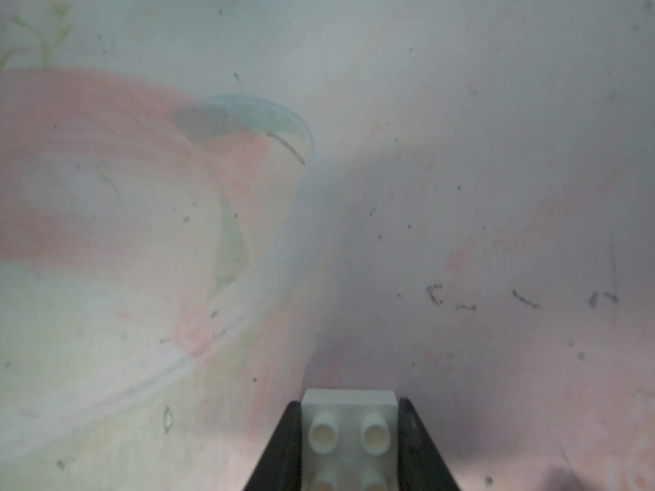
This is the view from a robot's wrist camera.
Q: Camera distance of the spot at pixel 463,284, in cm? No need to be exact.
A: 9 cm
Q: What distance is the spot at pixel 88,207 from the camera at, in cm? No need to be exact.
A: 12 cm
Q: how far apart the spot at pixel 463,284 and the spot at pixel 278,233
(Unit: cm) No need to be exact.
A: 7 cm
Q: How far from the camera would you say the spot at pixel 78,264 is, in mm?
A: 115 mm
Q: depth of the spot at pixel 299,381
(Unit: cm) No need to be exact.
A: 10 cm
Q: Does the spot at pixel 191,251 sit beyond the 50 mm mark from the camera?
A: yes
